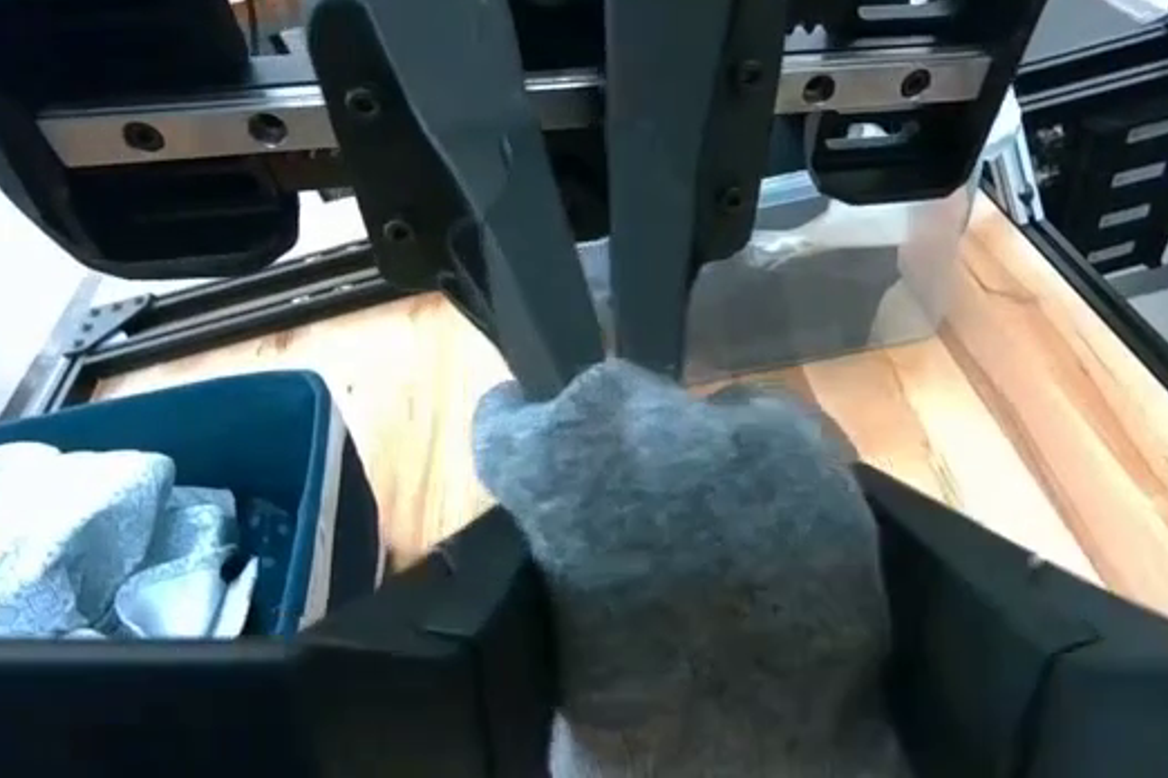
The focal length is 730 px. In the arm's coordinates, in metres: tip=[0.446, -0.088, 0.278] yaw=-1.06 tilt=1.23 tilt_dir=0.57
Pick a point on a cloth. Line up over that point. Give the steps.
Cloth: at (683, 501)
Where the gripper would land: (714, 509)
Offset right in the image ~ -0.001 m
Offset up in the image ~ -0.021 m
Image right, in the arm's axes = (cos(yaw), sin(yaw)) = (cos(-1.06), sin(-1.06)) = (0.489, -0.872)
Image up, in the arm's axes = (-sin(yaw), cos(yaw)) = (0.872, 0.489)
Move = offset right * image right + offset up * image up = -0.001 * (0.489, -0.872) + (-0.021) * (0.872, 0.489) = (-0.019, -0.009) m
Goal = tip + move = (0.446, -0.088) + (-0.019, -0.009) = (0.427, -0.097) m
Length of the move = sqrt((-0.019)**2 + (-0.009)**2) = 0.021 m
Lined up before the move (within 0.02 m)? 0.021 >= 0.02, so no
